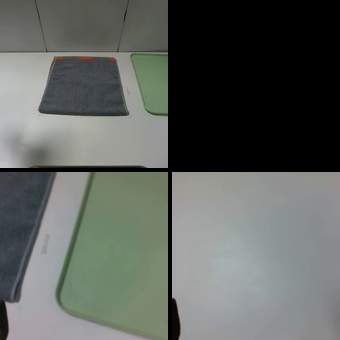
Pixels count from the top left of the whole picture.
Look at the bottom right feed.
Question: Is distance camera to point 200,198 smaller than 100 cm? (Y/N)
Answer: Y

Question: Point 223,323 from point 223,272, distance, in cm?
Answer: 9.1 cm

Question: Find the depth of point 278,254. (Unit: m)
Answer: 0.411 m

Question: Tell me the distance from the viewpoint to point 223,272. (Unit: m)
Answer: 0.431 m

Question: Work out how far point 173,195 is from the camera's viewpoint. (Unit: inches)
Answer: 18.7 in

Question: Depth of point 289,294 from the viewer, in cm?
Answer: 39.9 cm

